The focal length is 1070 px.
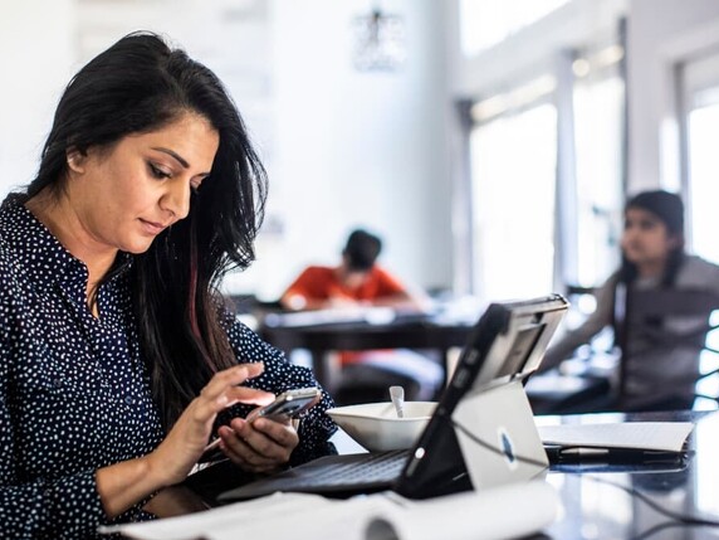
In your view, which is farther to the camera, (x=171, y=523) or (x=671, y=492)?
(x=671, y=492)

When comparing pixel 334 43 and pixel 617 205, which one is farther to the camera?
pixel 334 43

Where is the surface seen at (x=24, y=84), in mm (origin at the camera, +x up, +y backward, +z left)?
(1256, -7179, 2277)

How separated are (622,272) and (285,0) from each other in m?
4.73

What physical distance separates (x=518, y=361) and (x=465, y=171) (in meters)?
7.07

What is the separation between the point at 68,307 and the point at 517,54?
598 cm

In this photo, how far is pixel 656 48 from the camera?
5279 mm

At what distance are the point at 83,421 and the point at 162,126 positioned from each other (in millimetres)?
438

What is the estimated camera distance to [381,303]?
5.94m

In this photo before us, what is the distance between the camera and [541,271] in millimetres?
7057

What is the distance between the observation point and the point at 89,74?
155 centimetres

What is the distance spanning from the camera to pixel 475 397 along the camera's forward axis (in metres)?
1.18

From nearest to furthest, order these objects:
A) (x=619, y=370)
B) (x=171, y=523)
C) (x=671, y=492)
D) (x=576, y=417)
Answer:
1. (x=171, y=523)
2. (x=671, y=492)
3. (x=576, y=417)
4. (x=619, y=370)

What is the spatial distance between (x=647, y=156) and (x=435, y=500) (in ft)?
15.2

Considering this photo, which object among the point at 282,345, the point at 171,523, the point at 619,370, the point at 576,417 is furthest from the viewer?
the point at 282,345

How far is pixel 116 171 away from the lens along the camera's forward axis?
1526 millimetres

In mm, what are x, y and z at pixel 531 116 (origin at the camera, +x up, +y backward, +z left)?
(1015, -7087, -1135)

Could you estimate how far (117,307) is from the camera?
5.59 ft

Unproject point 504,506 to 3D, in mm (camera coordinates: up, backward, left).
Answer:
(-226, -1025, -139)

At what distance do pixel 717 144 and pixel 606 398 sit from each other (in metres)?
1.70

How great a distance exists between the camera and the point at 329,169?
8153 mm

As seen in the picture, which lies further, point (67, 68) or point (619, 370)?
point (67, 68)

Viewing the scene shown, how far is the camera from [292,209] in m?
8.00
